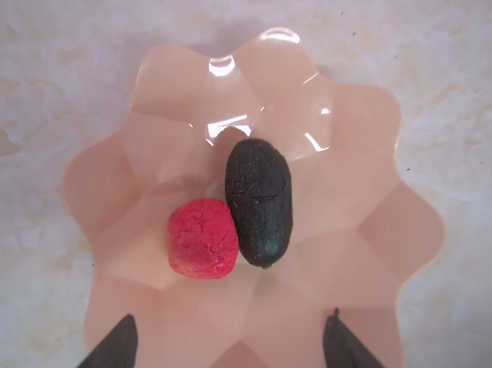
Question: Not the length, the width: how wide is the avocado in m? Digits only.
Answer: 0.048

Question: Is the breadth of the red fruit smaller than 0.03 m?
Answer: No.

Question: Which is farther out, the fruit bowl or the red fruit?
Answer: fruit bowl

